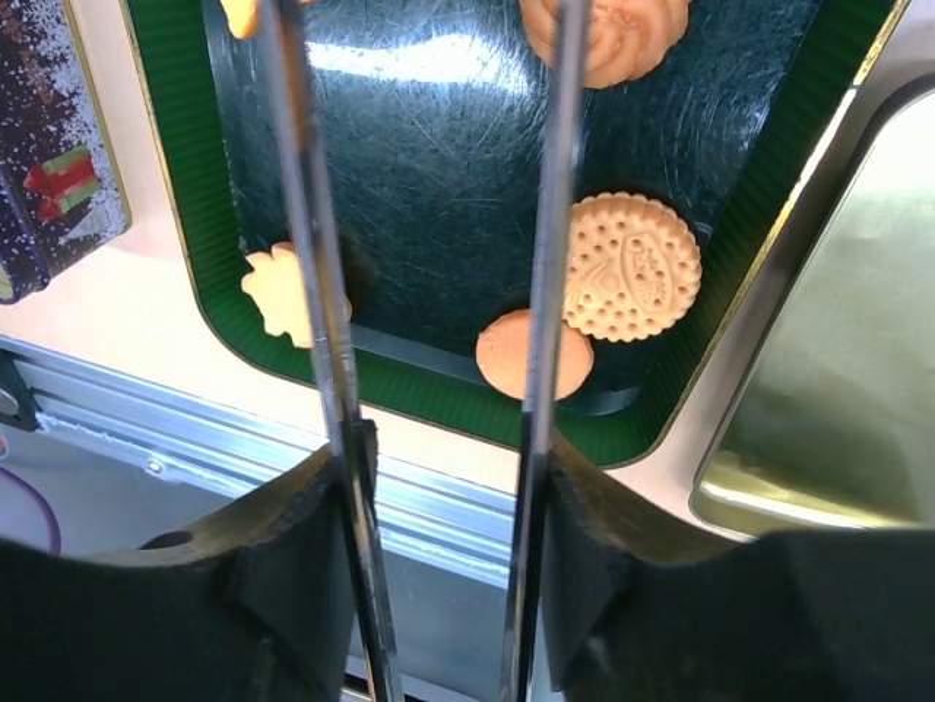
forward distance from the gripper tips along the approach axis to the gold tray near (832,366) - 35 mm
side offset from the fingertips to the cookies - 53 mm right
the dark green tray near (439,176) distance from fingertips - 83 mm
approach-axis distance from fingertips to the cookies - 47 mm
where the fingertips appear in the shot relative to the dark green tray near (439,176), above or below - below
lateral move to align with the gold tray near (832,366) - 123 mm right
